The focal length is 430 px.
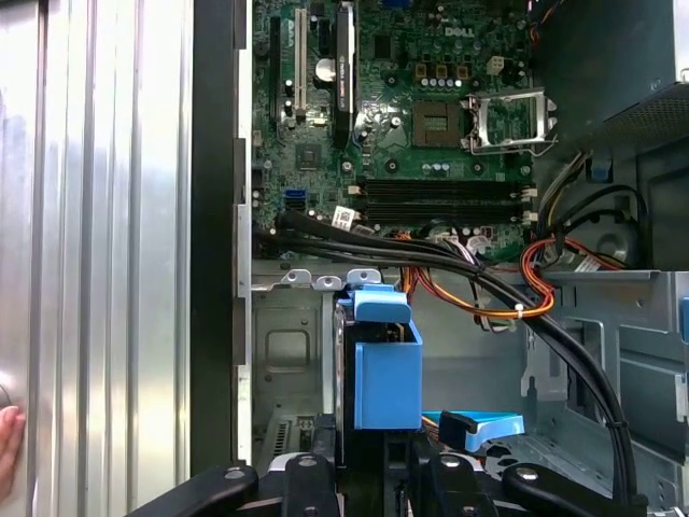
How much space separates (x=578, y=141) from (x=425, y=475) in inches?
12.58

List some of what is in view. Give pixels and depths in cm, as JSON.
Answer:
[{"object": "disk", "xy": [385, 372], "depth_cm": 12.2}, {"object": "silver drive cage", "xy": [637, 334], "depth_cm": 25.3}]

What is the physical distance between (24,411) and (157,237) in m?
0.181

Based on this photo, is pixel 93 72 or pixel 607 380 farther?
pixel 93 72

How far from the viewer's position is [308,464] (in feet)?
0.344

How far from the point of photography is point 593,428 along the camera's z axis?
29.4 cm

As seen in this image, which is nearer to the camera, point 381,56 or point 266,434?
point 266,434

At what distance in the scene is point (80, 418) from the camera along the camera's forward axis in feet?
1.158

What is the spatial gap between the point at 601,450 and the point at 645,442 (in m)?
0.045

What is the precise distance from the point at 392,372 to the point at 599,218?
35.0 centimetres

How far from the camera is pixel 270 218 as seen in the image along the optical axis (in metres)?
0.352

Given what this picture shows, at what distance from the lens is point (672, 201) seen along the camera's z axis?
0.353m

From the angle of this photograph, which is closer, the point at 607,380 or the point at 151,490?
the point at 607,380

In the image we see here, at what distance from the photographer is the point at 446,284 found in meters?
0.378

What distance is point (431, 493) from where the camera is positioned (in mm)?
96

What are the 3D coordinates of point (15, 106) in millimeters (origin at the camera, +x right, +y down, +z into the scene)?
(-280, -133, 358)

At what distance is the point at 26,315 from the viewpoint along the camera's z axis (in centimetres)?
35.2

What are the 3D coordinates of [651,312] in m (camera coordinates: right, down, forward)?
(0.178, 0.029, 0.243)
